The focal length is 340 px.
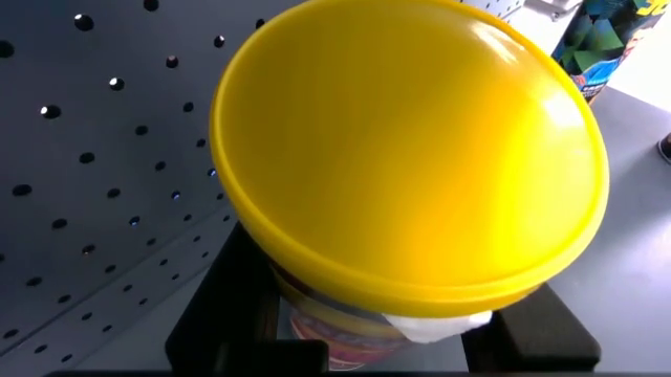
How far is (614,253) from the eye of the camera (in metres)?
0.281

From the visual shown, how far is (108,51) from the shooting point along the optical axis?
151 millimetres

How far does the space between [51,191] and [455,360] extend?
250 millimetres

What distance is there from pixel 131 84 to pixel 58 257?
0.100 metres

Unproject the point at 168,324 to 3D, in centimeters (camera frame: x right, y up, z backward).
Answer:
(-11.8, -9.0, -23.7)

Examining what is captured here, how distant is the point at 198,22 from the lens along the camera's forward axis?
17.4 cm

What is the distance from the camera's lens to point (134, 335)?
0.760ft

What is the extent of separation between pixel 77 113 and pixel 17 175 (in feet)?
0.121

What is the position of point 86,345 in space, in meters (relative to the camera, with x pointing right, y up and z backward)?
(-0.163, -0.097, -0.220)

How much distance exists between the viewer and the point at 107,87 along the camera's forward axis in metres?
0.158

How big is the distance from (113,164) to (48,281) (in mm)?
73

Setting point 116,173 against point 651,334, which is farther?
point 651,334

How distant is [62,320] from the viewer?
0.657 ft

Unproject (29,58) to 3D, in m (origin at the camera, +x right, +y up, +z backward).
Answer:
(-0.122, 0.055, -0.134)

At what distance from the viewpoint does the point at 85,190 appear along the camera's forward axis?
6.82 inches

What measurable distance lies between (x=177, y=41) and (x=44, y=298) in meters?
0.158

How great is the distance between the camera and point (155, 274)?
0.769 ft

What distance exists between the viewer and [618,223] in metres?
0.301

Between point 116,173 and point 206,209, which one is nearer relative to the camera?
point 116,173

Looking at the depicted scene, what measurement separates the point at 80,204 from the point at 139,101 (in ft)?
0.204

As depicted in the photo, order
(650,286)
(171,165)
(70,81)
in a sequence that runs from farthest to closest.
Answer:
(650,286), (171,165), (70,81)

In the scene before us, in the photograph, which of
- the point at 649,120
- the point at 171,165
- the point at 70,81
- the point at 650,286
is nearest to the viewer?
the point at 70,81
